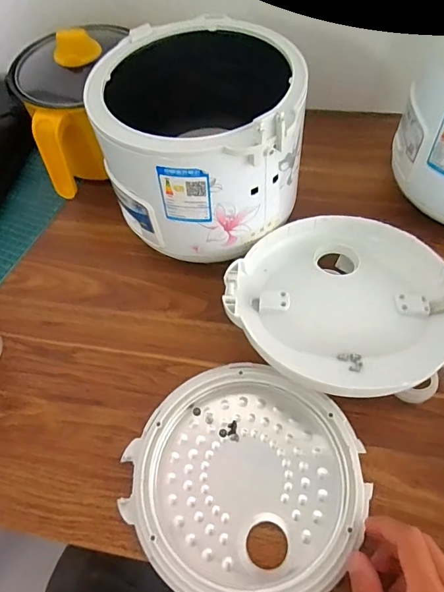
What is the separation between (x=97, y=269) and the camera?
507 millimetres

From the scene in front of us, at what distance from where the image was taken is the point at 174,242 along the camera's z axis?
44.0cm

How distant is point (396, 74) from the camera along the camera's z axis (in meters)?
0.59

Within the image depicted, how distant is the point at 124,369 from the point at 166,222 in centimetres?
15.7

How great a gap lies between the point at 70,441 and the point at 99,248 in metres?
0.23

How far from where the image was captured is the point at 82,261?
51.4 centimetres

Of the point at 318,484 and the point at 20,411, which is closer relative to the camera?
the point at 318,484

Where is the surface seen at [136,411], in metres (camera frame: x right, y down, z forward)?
(-0.083, 0.112, 0.409)

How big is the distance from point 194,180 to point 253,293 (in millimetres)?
133

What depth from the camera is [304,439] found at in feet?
1.25

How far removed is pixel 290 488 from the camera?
362 millimetres

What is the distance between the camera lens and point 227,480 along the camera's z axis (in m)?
0.37

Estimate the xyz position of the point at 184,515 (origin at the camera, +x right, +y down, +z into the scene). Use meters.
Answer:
(-0.032, 0.186, 0.356)

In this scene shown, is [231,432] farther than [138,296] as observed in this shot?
No

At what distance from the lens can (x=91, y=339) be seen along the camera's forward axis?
46.1 cm

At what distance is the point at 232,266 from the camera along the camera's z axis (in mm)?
424

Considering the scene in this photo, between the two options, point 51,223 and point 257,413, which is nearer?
point 257,413

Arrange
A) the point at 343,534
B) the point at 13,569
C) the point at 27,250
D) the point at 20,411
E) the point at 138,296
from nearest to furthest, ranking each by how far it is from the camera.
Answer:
the point at 343,534 → the point at 20,411 → the point at 138,296 → the point at 27,250 → the point at 13,569

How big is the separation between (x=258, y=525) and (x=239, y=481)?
37 millimetres

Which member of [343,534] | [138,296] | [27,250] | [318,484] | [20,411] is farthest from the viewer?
[27,250]

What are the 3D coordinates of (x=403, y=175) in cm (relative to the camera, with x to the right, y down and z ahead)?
(21.0, -13.9, 48.6)

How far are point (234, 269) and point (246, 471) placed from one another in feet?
0.62

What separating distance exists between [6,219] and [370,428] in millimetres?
507
